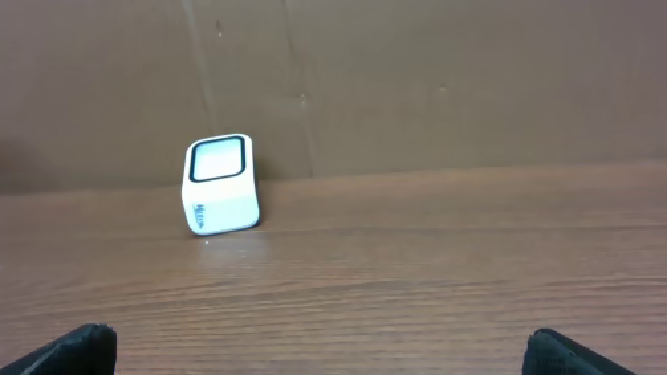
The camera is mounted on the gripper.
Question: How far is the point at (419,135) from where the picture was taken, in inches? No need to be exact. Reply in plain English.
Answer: Looks like 25 in.

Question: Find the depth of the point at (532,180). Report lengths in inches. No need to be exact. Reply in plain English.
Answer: The point at (532,180) sits about 23 in away.

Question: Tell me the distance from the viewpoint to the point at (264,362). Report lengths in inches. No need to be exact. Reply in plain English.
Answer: Looks like 14 in.

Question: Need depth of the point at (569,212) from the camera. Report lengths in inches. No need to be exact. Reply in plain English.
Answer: It's 19 in away.

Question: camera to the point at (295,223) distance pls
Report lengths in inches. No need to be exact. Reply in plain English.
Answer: Around 22 in.

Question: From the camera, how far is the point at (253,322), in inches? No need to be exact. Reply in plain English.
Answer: Maybe 15 in.

